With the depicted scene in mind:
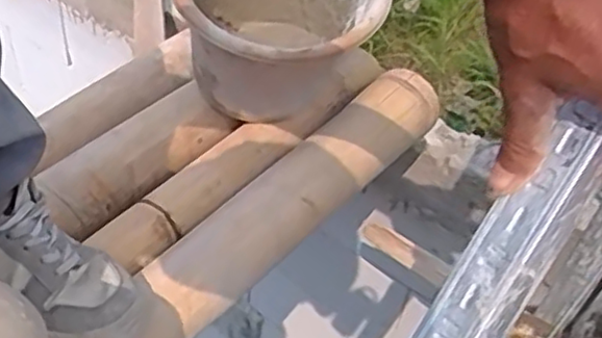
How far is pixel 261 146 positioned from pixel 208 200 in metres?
0.107

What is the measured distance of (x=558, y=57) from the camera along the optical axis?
1.102 feet

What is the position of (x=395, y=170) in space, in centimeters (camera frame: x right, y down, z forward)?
(14.2, 0.1, 114.2)

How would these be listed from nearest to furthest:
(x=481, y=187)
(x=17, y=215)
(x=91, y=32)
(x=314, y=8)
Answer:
(x=17, y=215) < (x=314, y=8) < (x=481, y=187) < (x=91, y=32)

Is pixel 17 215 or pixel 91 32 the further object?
pixel 91 32

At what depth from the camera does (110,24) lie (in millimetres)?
1368

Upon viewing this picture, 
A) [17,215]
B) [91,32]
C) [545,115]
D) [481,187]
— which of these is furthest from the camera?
[91,32]

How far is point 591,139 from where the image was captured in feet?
1.252

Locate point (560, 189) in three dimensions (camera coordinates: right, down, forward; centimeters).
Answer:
(12.9, 1.0, 38.5)

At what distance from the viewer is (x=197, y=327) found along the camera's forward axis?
678mm

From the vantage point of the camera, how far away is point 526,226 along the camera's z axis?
1.267 ft

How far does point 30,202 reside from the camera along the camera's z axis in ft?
1.935

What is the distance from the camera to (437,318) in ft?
1.330

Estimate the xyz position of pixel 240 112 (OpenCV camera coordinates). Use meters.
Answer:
(-0.073, -0.066, 0.810)

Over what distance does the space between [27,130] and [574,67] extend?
411mm

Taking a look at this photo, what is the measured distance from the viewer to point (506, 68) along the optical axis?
1.157 feet

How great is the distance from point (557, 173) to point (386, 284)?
95.0 cm

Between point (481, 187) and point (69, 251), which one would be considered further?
point (481, 187)

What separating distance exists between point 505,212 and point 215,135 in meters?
0.505

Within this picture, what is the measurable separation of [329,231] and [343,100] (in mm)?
474

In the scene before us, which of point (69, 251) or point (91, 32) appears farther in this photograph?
point (91, 32)

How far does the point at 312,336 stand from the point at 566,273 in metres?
0.852

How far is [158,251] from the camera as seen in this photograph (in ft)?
2.354
